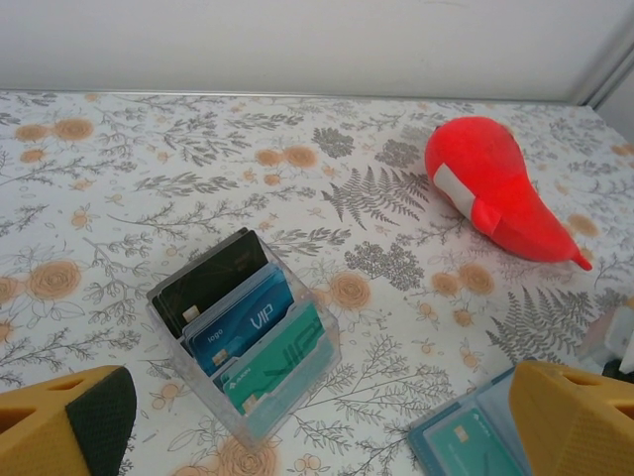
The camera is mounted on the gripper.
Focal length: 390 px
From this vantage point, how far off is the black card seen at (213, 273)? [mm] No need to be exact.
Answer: approximately 288 mm
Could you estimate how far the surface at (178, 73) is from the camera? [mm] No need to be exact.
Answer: approximately 561 mm
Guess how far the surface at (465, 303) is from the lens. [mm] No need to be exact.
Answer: approximately 399 mm
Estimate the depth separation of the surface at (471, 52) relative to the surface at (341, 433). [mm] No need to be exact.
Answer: approximately 365 mm
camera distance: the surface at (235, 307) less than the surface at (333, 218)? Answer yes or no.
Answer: yes
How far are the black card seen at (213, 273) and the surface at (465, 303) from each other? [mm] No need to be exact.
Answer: approximately 259 mm
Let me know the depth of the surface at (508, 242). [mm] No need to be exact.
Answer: approximately 429 mm
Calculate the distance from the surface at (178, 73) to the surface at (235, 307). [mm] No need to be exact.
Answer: approximately 426 mm
